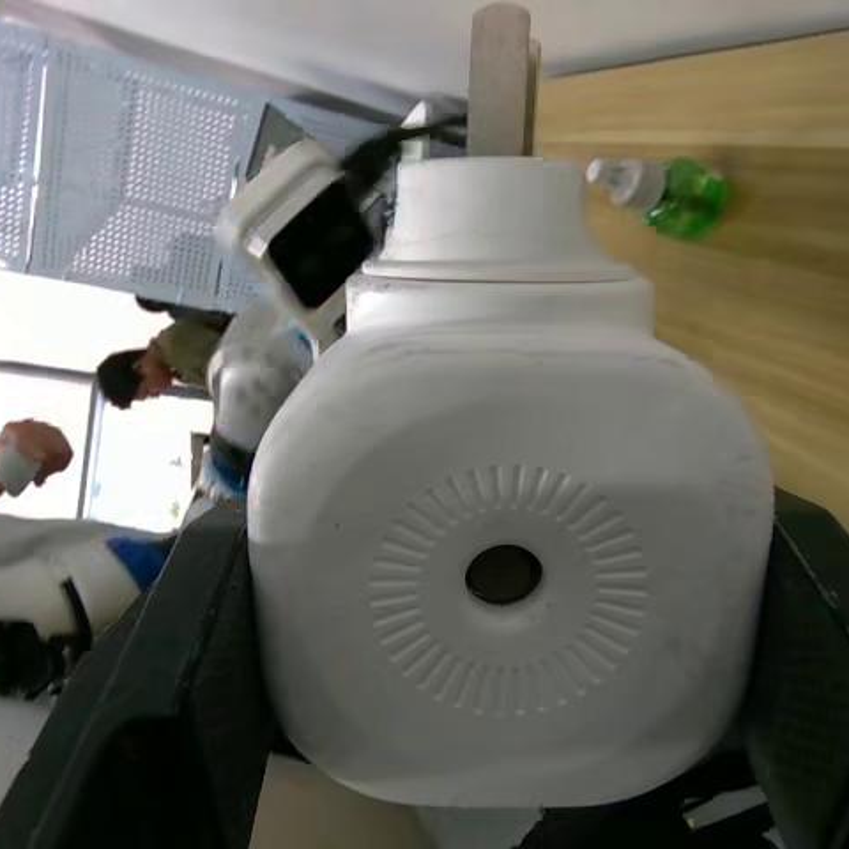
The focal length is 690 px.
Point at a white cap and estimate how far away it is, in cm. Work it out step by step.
Location: (635, 181)
Endpoints: (626, 160), (626, 206)
Size in the image = 206 - 160 = 46 px
Actual size ≈ 2.4 cm
Distance = focal length * actual size / size in the image = 690 * 2.4 / 46 = 36.0 cm
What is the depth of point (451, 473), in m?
0.07
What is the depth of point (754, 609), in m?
0.07
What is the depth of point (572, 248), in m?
0.07
